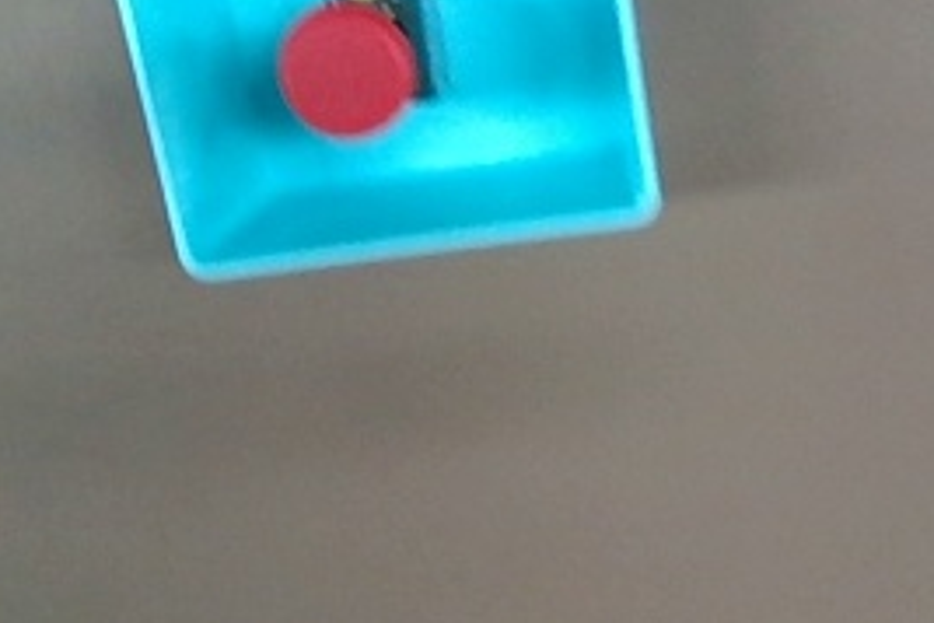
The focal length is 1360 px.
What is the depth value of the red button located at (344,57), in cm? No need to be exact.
Close to 38cm.
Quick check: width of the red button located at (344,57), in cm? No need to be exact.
4cm wide.
